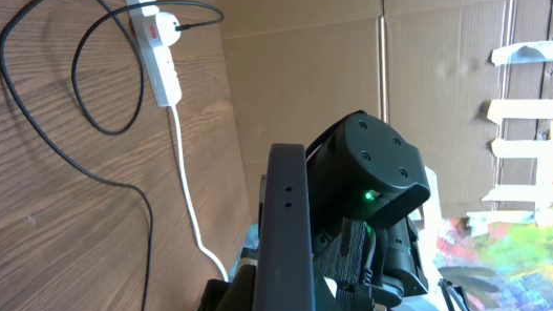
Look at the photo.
### For this image, is the camera closer to the surface at [157, 60] or not, when compared with the surface at [28, 275]? Yes or no?
No.

### What's the length of the vector from the surface at [157, 60] to the surface at [368, 44] in inches? Roughly is fine.
23 inches.

### Tell me whether the surface at [108, 74] is closer to the camera than the surface at [309, 24]. Yes or no?
Yes.

### Let me check the distance from the surface at [151, 99] to the surface at [428, 135]. Answer in inches. Roughly is fine.
30 inches.

### Under 100 inches from the camera, the surface at [428, 135]? Yes or no?
Yes.

